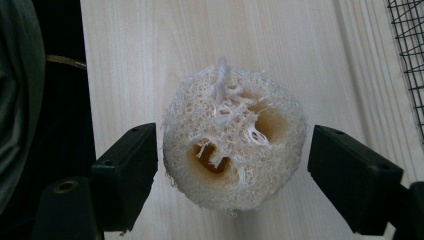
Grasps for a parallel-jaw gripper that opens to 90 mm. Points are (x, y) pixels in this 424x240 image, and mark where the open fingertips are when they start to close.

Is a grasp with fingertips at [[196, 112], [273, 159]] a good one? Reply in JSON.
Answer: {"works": false, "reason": "too_narrow"}

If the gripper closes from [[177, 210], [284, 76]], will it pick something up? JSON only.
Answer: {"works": true}

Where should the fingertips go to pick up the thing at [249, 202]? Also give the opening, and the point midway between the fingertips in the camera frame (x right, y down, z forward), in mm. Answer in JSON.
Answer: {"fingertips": [[228, 57], [233, 221]], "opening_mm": 86, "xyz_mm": [10, 9, 113]}

